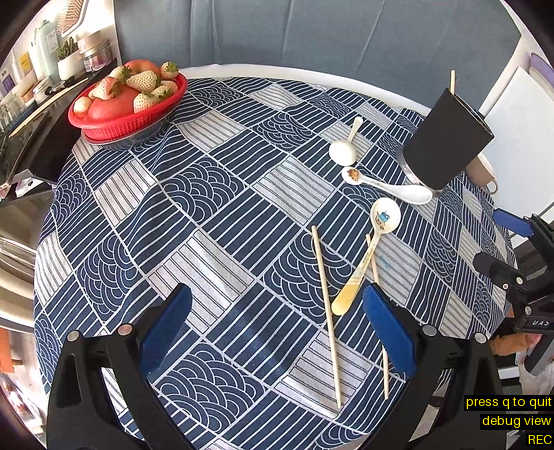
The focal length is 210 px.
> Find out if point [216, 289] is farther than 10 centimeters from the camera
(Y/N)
Y
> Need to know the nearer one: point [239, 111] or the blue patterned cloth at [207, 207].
The blue patterned cloth at [207, 207]
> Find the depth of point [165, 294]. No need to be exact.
17 centimeters
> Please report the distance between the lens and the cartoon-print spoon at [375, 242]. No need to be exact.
22 centimeters
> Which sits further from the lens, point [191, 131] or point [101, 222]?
Point [191, 131]
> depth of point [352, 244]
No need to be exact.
22 centimeters
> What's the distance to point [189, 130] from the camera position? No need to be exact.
26 centimeters
